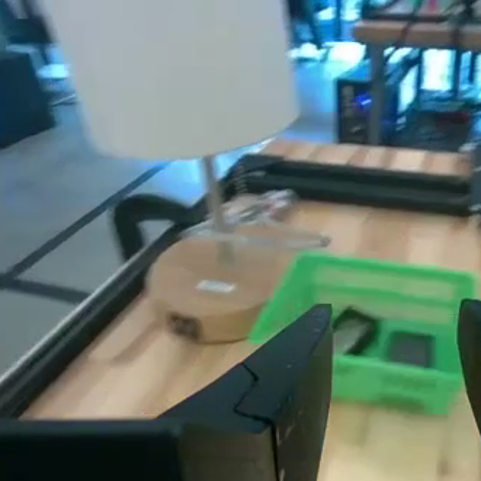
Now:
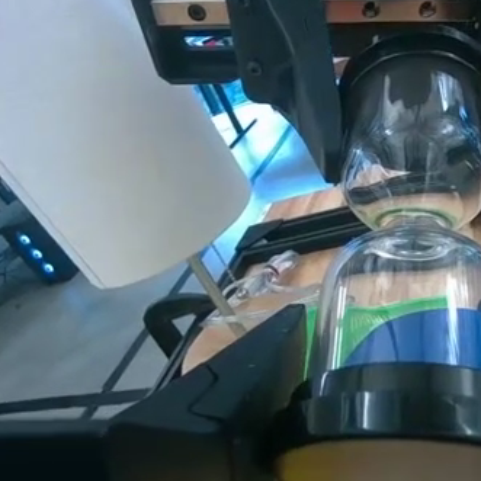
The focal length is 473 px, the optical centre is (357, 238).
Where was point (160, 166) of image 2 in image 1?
[226, 44]
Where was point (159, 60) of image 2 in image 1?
moved
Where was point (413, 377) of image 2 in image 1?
moved
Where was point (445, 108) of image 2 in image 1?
moved
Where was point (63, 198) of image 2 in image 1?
[105, 37]
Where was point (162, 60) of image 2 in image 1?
moved
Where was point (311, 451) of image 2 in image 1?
moved
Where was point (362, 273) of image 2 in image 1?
moved
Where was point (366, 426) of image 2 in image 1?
moved
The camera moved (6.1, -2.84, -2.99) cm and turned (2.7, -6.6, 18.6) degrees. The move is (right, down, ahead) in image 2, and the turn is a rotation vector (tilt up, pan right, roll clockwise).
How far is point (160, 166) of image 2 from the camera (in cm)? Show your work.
Same point in image 1: (226, 44)
Lens distortion: small
Corrected for the turn = (226, 44) rotated by (-2.7, 6.6, -18.6) degrees = (235, 115)
Shift in x = 235 - 160 = 75 px
Pixels from centre = 235 - 357 = -122 px
Depth = (focal length * move right - pixels from centre * move ahead) / shift = (473 * 6.1 - (-122) * (-2.99)) / 75 = (2885.3 - 364.78) / 75 = 2520.52 / 75 = 33.6 cm
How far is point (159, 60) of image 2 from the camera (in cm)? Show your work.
Same point in image 1: it moved, so can't triangulate
Depth by eye ≈ 17.2 cm
